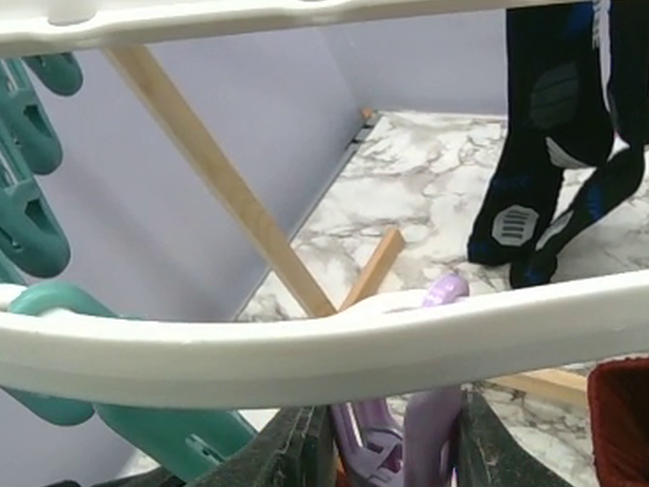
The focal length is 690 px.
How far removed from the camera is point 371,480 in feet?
0.454

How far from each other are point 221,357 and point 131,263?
0.698 m

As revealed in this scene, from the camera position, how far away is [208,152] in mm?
552

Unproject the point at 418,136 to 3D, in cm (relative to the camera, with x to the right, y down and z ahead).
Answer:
(12.2, -13.5, 89.4)

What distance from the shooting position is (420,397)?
0.122 meters

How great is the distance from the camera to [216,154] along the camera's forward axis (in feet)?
1.825

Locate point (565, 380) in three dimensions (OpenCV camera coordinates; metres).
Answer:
(0.198, 0.112, 0.542)

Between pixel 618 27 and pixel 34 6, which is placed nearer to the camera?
pixel 34 6

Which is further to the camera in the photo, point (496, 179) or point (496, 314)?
point (496, 179)

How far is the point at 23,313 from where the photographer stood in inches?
4.16

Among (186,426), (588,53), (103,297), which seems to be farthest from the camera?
(103,297)

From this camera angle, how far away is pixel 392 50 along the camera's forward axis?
88.8 centimetres

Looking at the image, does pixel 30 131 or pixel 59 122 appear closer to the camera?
pixel 30 131

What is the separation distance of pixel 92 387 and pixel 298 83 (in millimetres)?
845

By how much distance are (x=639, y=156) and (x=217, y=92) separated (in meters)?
0.481

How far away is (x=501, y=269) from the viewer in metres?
0.692

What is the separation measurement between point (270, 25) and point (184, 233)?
2.087ft

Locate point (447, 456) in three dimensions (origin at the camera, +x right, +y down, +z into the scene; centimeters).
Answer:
(2.4, 4.2, 13.1)

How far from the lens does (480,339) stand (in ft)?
0.340

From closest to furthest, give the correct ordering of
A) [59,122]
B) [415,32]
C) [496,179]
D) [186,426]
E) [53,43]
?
[186,426], [53,43], [496,179], [59,122], [415,32]

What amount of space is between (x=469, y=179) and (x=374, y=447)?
690 millimetres

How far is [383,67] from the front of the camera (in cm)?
91.9
